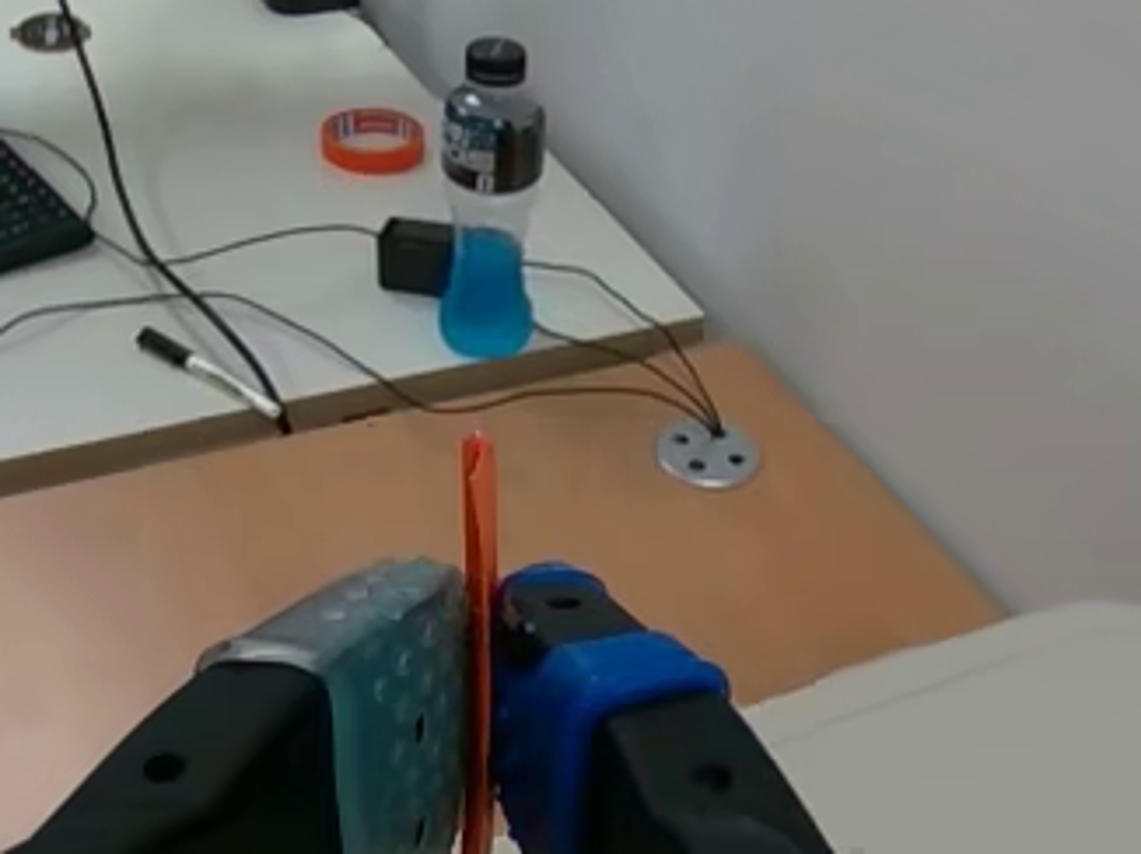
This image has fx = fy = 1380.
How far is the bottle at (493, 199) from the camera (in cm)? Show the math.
Real size: about 22.5 cm
Edge pixels: (493, 40), (493, 355)
Size in pixels = 355 - 40 = 315 px
Depth = focal length * real size / size in pixels = 1380 * 22.5 / 315 = 98.6 cm
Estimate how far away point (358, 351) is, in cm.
100.7
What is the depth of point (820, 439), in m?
0.999
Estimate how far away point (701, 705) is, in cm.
10.1
